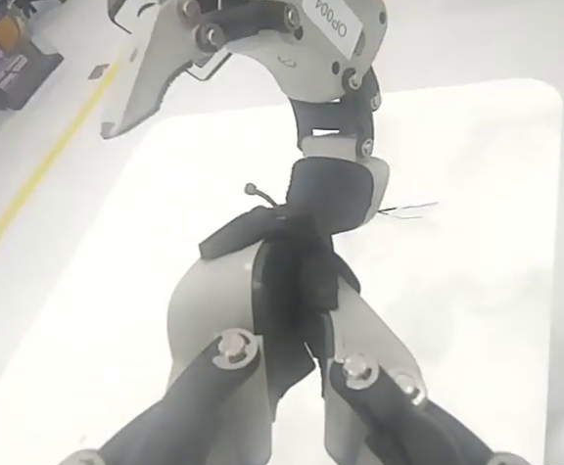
the surface at (292, 398) distance from lens ... 37.9 cm
the surface at (101, 97) z-depth ... 244.3 cm
line length the surface at (315, 35) to the surface at (101, 97) ... 254.6 cm
the surface at (292, 398) / the surface at (514, 113) distance ... 36.7 cm
measured depth of the surface at (9, 111) ... 284.7 cm
spatial distance the surface at (393, 281) to the surface at (113, 321) ... 33.8 cm
the surface at (393, 281) camera distance ... 40.4 cm
viewer distance to the surface at (315, 35) ... 18.2 cm
